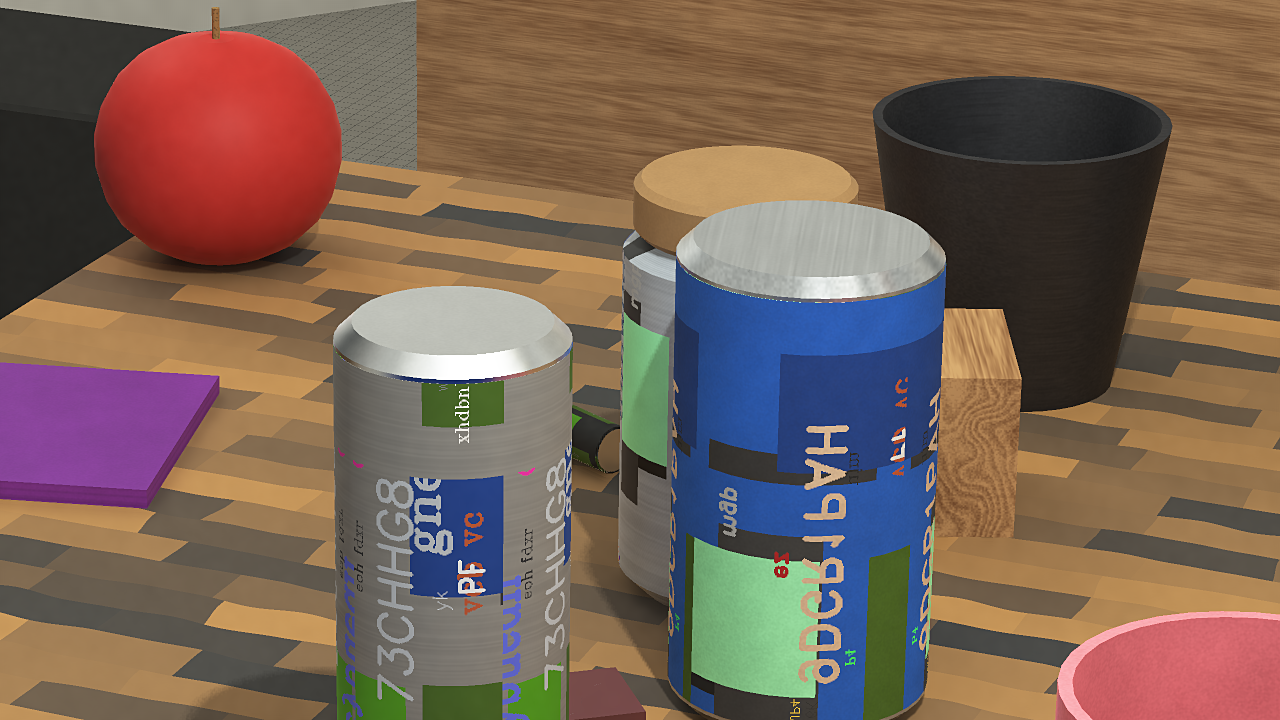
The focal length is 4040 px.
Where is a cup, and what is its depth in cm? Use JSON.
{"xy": [1031, 213], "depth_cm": 118.2}
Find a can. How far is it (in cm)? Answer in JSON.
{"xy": [804, 462], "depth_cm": 97.2}
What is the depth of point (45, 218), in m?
2.988
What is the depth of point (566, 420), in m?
0.893
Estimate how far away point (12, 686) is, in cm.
102.5
